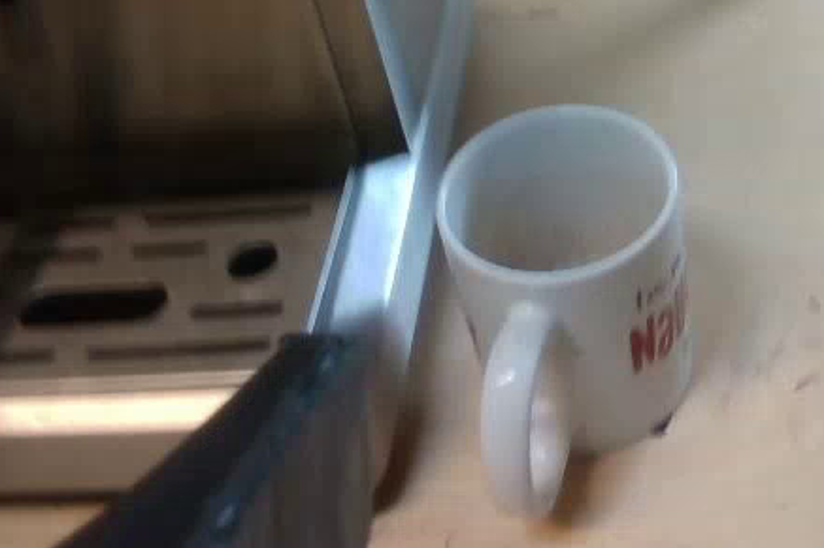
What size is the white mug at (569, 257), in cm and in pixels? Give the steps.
Actual span ≈ 12.2 cm
Opposite edges: (541, 110), (606, 448)
Span in pixels = √((606 - 541)² + (448 - 110)²) = 344 px
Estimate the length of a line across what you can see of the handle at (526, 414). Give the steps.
Actual span ≈ 6.5 cm
Opposite edges: (526, 304), (526, 515)
Span in pixels = 515 - 304 = 211 px
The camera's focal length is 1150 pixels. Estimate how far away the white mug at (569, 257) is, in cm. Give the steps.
Distance from the camera = focal length × actual span / span in pixels = 1150 × 12.2 / 344 = 40.8 cm
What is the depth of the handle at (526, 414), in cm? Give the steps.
Distance from the camera = focal length × actual span / span in pixels = 1150 × 6.5 / 211 = 35.4 cm
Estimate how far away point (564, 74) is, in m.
0.57
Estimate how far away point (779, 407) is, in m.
0.42
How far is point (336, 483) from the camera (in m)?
0.11
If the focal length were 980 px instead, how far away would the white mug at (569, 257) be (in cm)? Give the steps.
Distance from the camera = focal length × actual span / span in pixels = 980 × 12.2 / 344 = 34.8 cm
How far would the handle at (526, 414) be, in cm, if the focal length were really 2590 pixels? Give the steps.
Distance from the camera = focal length × actual span / span in pixels = 2590 × 6.5 / 211 = 79.8 cm
